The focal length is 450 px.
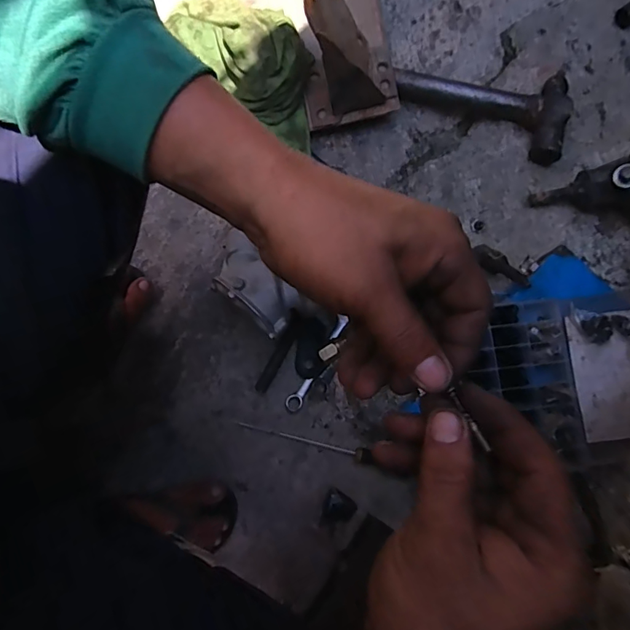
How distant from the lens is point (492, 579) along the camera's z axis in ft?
0.56

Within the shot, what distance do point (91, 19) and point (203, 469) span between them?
528 mm

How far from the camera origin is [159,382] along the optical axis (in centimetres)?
61.5

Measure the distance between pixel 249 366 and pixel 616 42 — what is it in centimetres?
73.7

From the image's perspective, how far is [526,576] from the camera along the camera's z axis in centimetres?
17.0

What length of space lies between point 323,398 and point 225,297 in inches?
7.78

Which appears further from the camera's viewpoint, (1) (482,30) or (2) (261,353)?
(1) (482,30)

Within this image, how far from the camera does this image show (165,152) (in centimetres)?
20.9

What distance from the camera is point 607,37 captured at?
68.2 centimetres

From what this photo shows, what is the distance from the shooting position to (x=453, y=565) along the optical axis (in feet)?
0.57

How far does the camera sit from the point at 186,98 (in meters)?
0.20

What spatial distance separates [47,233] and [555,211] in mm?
625

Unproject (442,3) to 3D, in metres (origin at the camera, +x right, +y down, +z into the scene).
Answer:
(0.209, -0.513, 0.736)

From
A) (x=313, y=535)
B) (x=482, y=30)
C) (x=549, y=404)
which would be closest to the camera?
(x=549, y=404)

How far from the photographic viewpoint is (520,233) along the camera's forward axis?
630 mm

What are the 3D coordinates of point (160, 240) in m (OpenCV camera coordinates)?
(-0.228, -0.109, 0.657)

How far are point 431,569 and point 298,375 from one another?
17.48 inches

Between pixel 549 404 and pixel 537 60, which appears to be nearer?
pixel 549 404

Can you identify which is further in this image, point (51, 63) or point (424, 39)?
point (424, 39)

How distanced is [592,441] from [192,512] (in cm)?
49.7

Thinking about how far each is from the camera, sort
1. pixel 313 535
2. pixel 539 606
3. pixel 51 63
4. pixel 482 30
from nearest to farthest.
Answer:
pixel 539 606 → pixel 51 63 → pixel 313 535 → pixel 482 30

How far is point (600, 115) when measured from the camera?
0.66 meters

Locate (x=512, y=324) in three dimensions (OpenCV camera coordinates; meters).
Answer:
(0.230, 0.011, 0.519)
